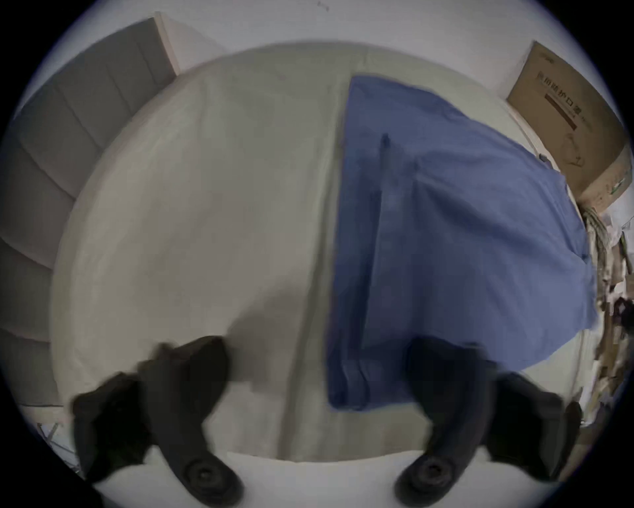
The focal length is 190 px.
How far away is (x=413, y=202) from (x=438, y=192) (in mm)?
23

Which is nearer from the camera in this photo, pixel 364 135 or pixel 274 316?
pixel 274 316

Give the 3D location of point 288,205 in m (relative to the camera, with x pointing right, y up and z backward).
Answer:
(-0.017, 0.030, -0.111)

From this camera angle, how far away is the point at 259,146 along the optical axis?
0.431ft

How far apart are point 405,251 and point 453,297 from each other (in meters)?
0.044

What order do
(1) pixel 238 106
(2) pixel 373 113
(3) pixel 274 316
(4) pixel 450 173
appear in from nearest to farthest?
1. (3) pixel 274 316
2. (4) pixel 450 173
3. (2) pixel 373 113
4. (1) pixel 238 106

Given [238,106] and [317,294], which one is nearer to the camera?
[317,294]

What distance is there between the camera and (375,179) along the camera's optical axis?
114 mm

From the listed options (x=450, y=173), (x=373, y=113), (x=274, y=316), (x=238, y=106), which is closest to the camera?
(x=274, y=316)

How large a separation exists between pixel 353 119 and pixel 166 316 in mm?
212

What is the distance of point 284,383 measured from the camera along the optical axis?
3.36 inches

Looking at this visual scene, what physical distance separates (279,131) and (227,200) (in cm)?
7.8

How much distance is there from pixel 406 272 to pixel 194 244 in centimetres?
13.1

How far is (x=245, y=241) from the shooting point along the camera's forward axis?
0.342 ft

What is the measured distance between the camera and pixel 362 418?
7.7 centimetres

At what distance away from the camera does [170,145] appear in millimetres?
147

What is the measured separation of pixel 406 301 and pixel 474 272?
59 millimetres

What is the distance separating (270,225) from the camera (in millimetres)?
107

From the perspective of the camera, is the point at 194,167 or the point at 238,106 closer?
the point at 194,167

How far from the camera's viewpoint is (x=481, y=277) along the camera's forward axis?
0.096 meters

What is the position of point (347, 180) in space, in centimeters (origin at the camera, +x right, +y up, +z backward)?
(2.0, 4.9, -11.6)

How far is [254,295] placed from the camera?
9.4 cm

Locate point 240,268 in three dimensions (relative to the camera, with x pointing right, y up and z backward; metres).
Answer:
(-0.043, -0.008, -0.099)
